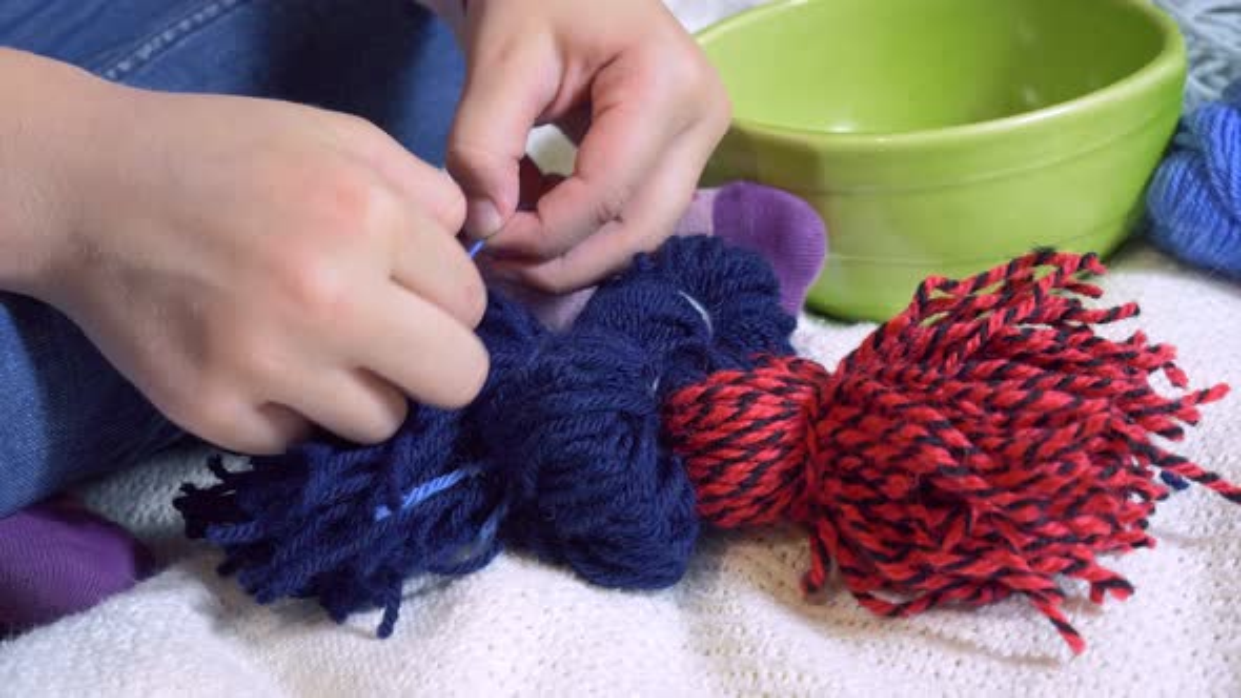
Of the navy blue yarn bundle at pixel (x=512, y=453) and the point at (x=682, y=76), which one is farther from the camera?
My answer is the point at (x=682, y=76).
Please report the distance between the lens and the point at (x=627, y=537).
Maybe 45.0 cm.
Distance from the navy blue yarn bundle at pixel (x=512, y=453) to the point at (x=1204, y=371)?
Around 20.3 cm, point to point.
Is the point at (x=1204, y=371) further back in the scene than the point at (x=941, y=539)?
Yes
